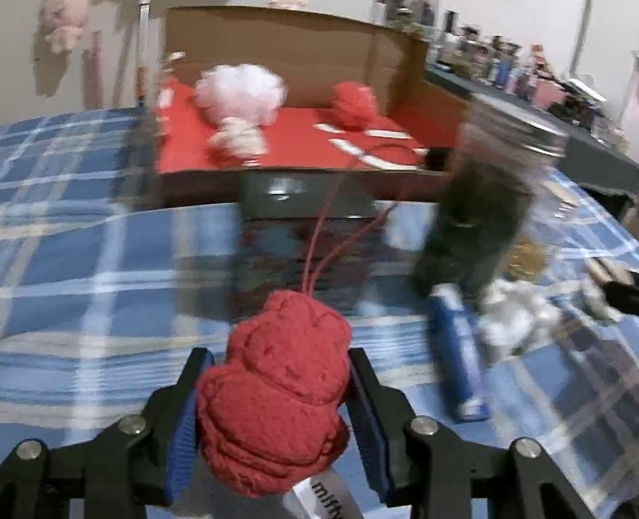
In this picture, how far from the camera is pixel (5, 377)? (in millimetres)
It's about 115 mm away.
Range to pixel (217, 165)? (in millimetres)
292 mm or so.
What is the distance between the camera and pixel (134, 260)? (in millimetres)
Looks like 194 mm.
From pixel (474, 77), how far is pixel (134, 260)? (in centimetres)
About 143.3 cm, straight-line.
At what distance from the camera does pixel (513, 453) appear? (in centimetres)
Roughly 6.7 cm.
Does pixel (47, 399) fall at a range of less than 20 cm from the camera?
Yes.
